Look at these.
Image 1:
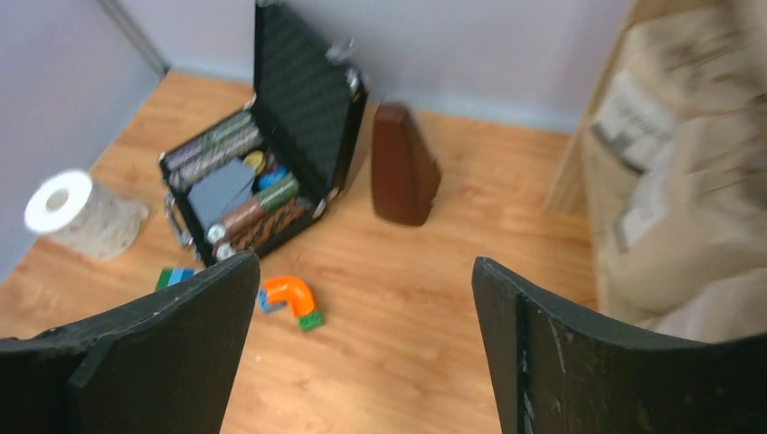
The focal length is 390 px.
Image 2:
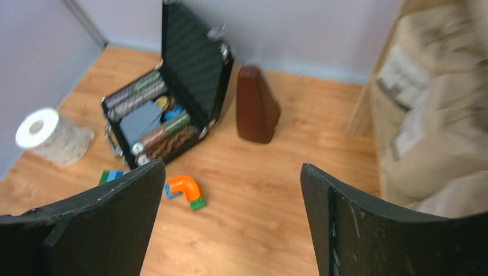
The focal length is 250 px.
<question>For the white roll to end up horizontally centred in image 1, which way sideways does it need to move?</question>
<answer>Right.</answer>
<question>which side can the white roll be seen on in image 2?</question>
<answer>Left.</answer>
